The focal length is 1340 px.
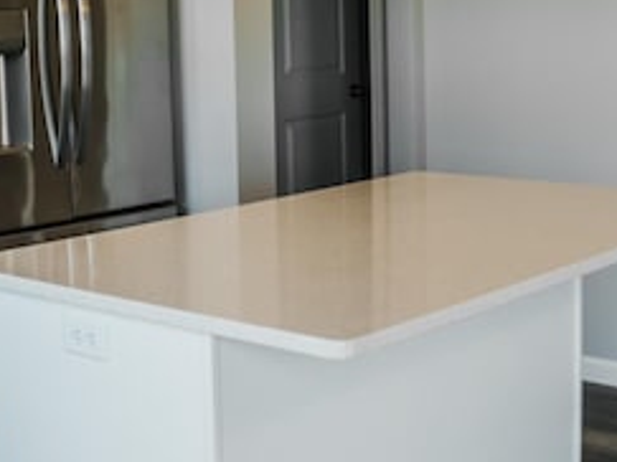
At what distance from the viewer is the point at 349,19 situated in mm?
5739

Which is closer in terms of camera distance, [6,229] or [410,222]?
[410,222]

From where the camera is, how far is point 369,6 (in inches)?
203

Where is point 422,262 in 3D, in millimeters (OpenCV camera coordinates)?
(210, 57, 2521)

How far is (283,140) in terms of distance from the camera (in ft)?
17.8

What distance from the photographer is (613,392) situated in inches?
185

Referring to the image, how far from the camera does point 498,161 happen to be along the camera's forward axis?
195 inches

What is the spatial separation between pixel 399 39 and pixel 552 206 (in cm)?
207

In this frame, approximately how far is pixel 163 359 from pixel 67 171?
6.03 ft

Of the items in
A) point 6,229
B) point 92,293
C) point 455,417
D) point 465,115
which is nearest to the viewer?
point 92,293

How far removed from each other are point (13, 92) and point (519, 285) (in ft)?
6.59

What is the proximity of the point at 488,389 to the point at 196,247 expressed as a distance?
0.68m

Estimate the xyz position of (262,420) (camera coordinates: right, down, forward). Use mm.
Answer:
(-80, 322, 2337)

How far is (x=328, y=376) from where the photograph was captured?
246 centimetres

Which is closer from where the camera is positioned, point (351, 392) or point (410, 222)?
point (351, 392)

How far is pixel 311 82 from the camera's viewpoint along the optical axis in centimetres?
557

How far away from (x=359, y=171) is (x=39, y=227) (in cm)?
213

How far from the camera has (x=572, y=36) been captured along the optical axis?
469 centimetres

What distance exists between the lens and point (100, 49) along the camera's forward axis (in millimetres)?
4072

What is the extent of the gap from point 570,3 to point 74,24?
1765 millimetres

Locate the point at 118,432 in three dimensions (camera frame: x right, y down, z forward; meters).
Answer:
(-0.34, 0.36, 2.41)

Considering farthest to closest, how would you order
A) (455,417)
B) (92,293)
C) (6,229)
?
(6,229) > (455,417) > (92,293)

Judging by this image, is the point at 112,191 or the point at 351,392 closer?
the point at 351,392
